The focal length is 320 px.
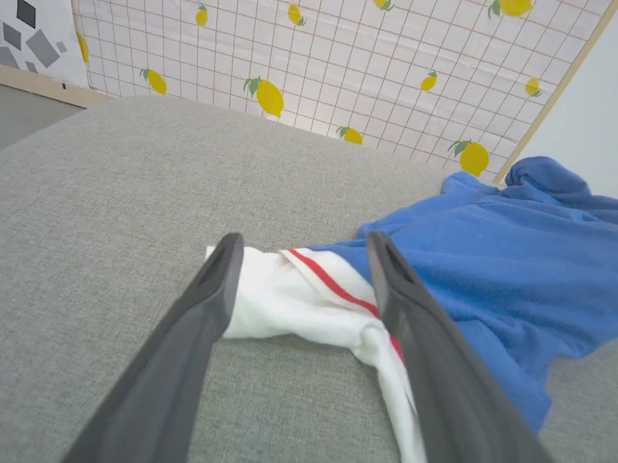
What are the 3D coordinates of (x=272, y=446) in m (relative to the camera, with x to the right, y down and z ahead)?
(-0.015, 0.091, 0.132)

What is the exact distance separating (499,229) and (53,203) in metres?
0.301

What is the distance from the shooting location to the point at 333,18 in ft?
2.330

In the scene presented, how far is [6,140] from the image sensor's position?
778 millimetres

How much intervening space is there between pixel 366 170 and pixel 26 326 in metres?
0.299

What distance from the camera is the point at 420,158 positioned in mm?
901

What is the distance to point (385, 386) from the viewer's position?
151mm

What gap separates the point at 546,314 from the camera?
0.174 m

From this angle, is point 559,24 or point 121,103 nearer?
point 121,103

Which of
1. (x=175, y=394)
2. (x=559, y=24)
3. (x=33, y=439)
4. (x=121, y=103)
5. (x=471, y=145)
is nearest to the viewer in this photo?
(x=175, y=394)

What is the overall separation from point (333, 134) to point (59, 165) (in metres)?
0.747

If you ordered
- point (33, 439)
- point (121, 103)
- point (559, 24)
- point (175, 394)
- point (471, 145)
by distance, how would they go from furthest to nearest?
point (471, 145)
point (559, 24)
point (121, 103)
point (33, 439)
point (175, 394)

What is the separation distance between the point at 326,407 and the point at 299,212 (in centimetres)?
14.0

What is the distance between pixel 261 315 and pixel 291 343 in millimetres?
29

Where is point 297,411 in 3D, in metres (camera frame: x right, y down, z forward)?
(-0.005, 0.082, 0.144)

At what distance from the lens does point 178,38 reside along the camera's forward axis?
2.574ft

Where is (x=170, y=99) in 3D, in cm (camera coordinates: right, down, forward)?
(-18.0, -17.4, 39.1)

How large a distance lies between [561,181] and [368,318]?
9.83 inches

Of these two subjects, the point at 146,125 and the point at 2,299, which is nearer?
the point at 2,299

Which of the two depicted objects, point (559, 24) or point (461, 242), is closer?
point (461, 242)

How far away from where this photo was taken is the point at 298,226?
23.4 centimetres

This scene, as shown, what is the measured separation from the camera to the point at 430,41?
71.4 centimetres

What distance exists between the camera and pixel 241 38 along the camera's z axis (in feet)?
2.506
